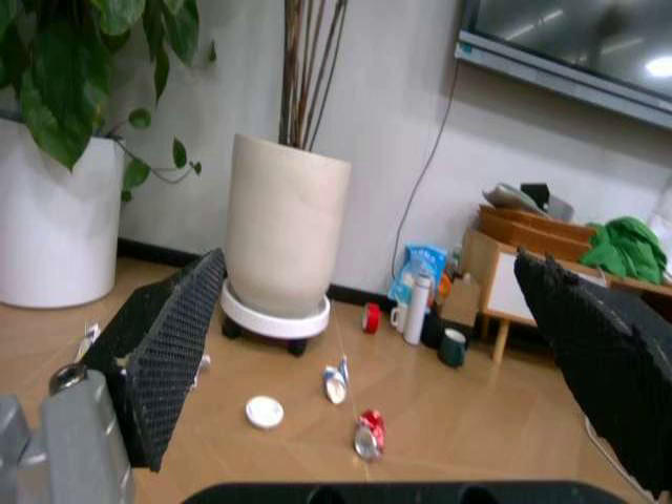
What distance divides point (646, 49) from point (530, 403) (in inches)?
48.38

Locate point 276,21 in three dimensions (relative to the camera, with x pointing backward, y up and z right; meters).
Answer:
(-1.410, 0.739, -0.240)

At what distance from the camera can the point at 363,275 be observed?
163.4 cm

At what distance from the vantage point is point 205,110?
4.750 feet

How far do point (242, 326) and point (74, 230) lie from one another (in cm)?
55.7

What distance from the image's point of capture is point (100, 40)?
36.50 inches

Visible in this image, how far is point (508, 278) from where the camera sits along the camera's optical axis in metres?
1.359

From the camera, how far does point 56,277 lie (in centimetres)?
102.1

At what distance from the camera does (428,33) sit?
1477 mm

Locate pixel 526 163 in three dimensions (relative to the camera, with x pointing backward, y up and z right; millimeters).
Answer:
(-1605, 333, 921)

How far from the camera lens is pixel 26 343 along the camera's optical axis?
0.881 metres

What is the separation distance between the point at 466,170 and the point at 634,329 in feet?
5.369

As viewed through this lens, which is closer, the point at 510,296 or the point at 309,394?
the point at 309,394

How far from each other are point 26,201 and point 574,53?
2006 mm

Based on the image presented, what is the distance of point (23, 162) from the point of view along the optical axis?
0.927 metres

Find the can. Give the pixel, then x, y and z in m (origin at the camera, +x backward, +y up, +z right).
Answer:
[366,433], at (-0.815, -0.320, 0.080)

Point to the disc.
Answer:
[264, 413]

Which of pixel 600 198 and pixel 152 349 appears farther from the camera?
pixel 600 198

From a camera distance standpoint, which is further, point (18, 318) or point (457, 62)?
point (457, 62)
